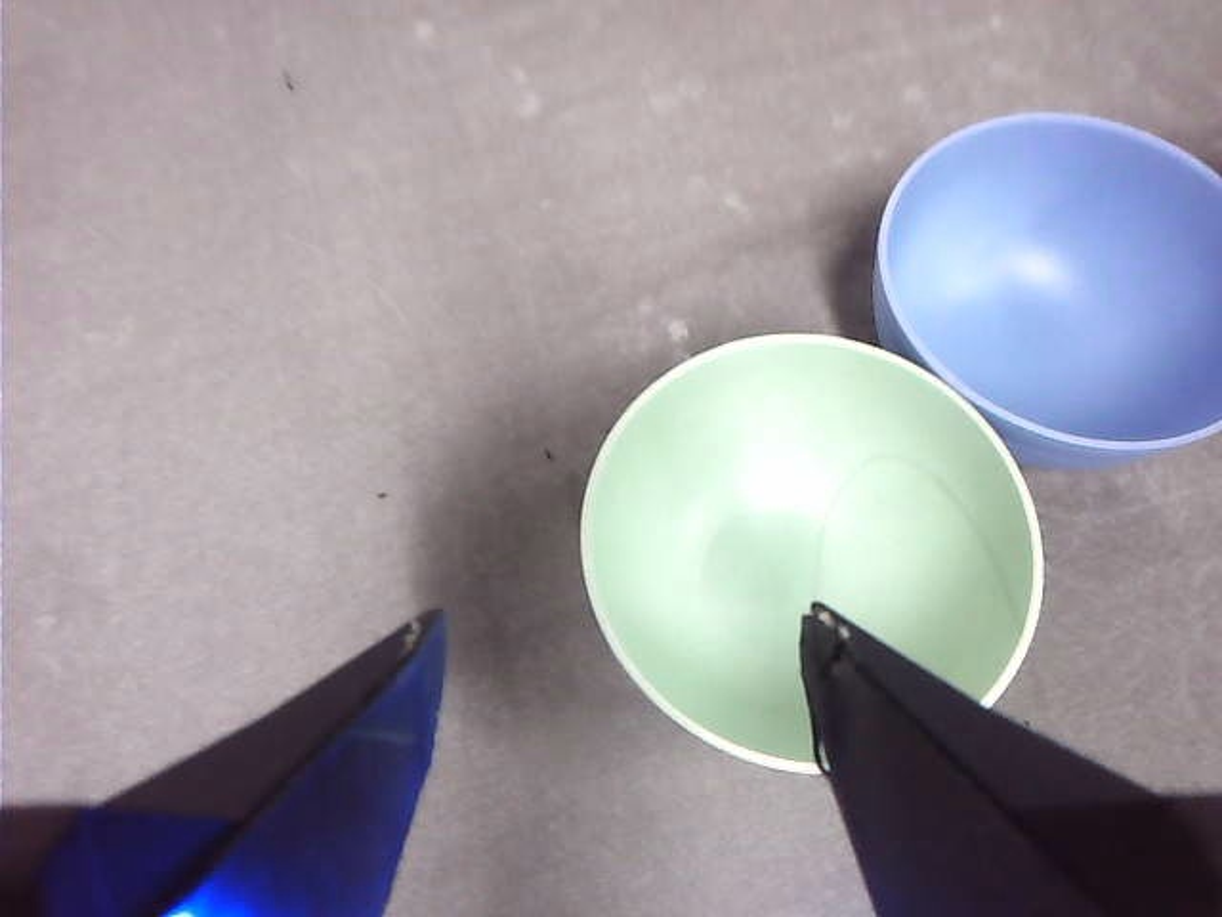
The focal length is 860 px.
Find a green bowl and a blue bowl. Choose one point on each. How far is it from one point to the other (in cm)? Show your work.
Green bowl: at (812, 543), depth ~ 35.7 cm
Blue bowl: at (1060, 289), depth ~ 39.2 cm
Gap in the image plane ~ 16.2 cm
Depth gap = 39.2 - 35.7 = 3.5 cm
Distance = sqrt(gap in the image plane**2 + depth gap**2) = sqrt(16.2**2 + 3.5**2) = 16.6 cm
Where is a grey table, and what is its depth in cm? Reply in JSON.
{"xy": [289, 289], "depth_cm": 42.2}
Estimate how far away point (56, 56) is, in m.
0.488
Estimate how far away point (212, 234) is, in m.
0.436
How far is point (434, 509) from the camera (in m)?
0.376
